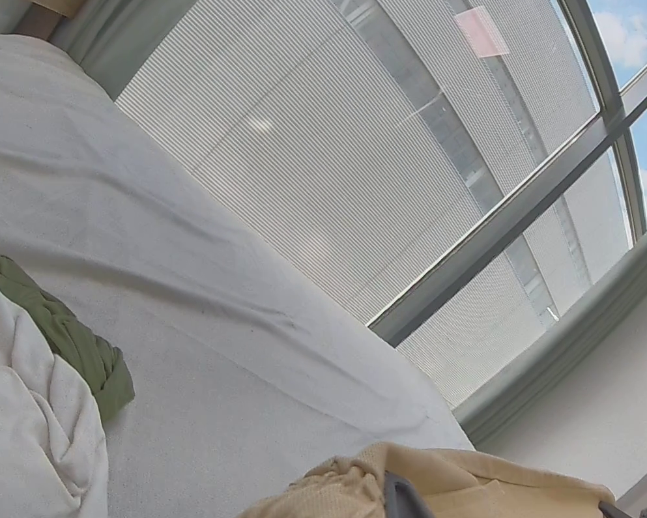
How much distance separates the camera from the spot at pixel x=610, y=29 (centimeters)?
111 centimetres
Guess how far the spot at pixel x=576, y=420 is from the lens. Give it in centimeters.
143 centimetres
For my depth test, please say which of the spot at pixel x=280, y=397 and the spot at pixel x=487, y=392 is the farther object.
the spot at pixel x=487, y=392
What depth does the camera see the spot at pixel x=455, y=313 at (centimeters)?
146 centimetres
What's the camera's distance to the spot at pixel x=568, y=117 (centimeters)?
129 centimetres
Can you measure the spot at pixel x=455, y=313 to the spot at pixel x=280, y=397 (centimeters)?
121 centimetres
